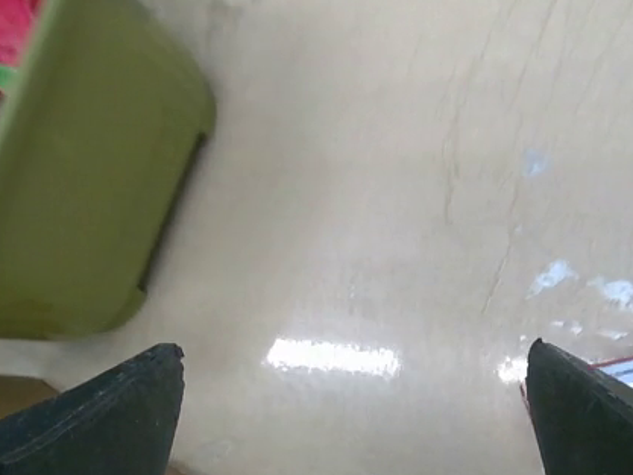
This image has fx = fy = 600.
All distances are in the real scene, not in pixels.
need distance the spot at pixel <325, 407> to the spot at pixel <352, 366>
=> 31 millimetres or so.
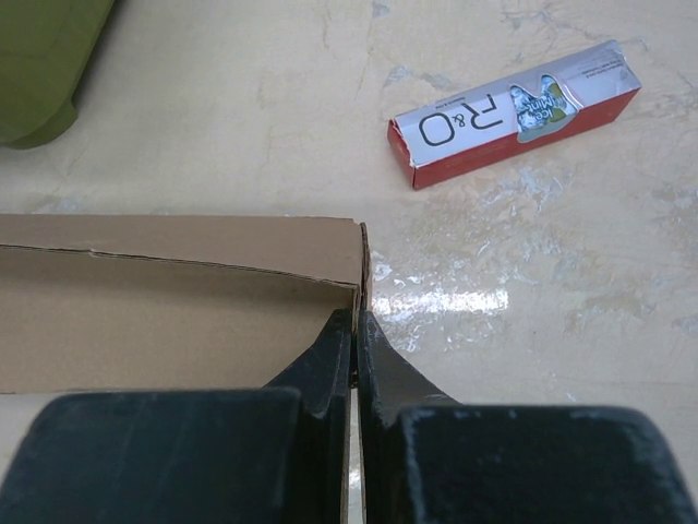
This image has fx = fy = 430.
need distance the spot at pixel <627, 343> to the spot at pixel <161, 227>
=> 331 millimetres or so.
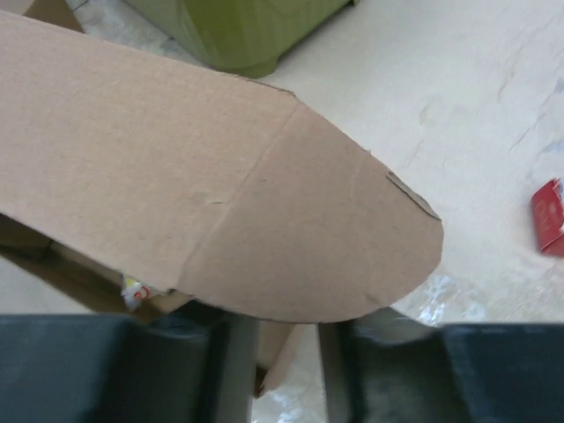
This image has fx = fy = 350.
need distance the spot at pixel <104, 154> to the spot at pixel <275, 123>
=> 43 millimetres or so.
